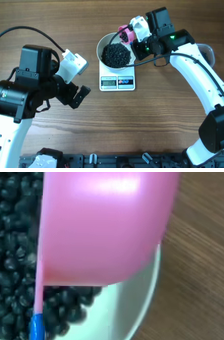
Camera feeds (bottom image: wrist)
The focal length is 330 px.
Q1. Work out how far the pink scoop seen at x=109, y=178 is from the camera's viewpoint.
A1. 0.091 metres.

Q2. From the camera's point of view, is the spot at x=123, y=325 or the spot at x=84, y=275 farther away?
A2. The spot at x=123, y=325.

Q3. Which is at a greater distance from the camera, the spot at x=174, y=295 or the spot at x=101, y=244?
A3. The spot at x=174, y=295.

Q4. Which one is more in the foreground, the spot at x=117, y=300 or the spot at x=176, y=308?
A4. The spot at x=117, y=300.

Q5. Please estimate how far the pink scoop seen at x=109, y=178 lies from the spot at x=123, y=325.
A5. 0.099 metres.

Q6. What is the depth value of the spot at x=183, y=334?
A6. 0.268 metres.

